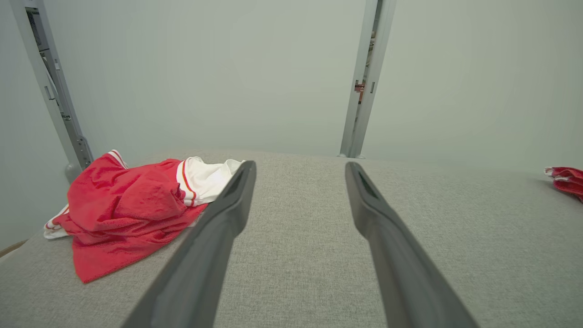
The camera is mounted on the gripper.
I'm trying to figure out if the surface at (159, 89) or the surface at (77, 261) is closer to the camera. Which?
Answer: the surface at (77, 261)
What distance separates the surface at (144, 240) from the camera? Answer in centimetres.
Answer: ~23.3 centimeters
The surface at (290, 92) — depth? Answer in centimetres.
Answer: ~72.4 centimeters
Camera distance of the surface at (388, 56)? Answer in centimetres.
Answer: ~66.9 centimeters
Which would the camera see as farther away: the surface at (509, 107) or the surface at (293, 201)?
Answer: the surface at (509, 107)
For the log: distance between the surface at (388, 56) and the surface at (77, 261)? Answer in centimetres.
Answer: ~80.2 centimeters
